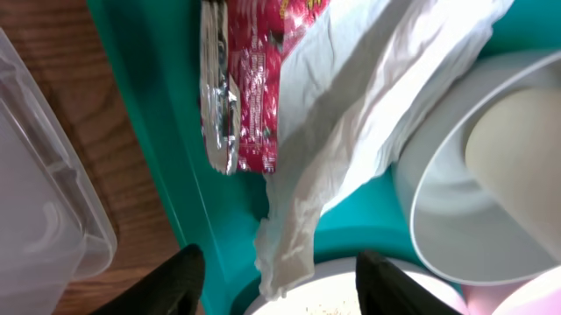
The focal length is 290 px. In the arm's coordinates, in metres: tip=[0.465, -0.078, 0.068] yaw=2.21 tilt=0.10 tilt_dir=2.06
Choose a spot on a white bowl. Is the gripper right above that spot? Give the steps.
White bowl: at (476, 248)
Going straight down, the gripper lands at: (269, 169)
Error right in the picture ~ 0.117 m
Error up in the picture ~ -0.044 m
Picture right, in the arm's axes = (cos(yaw), sin(yaw)) = (cos(2.21), sin(2.21)) = (-0.597, 0.803)
Picture up, in the arm's axes = (-sin(yaw), cos(yaw)) = (-0.803, -0.597)
Move = error right * picture right + error up * picture up = 0.117 * (-0.597, 0.803) + (-0.044) * (-0.803, -0.597) = (-0.035, 0.120) m
New position = tip + move = (0.465, -0.078) + (-0.035, 0.120) = (0.430, 0.042) m
Distance to move = sqrt((-0.035)**2 + 0.120**2) = 0.125 m
Lined up (within 0.02 m)? 0.125 >= 0.02, so no
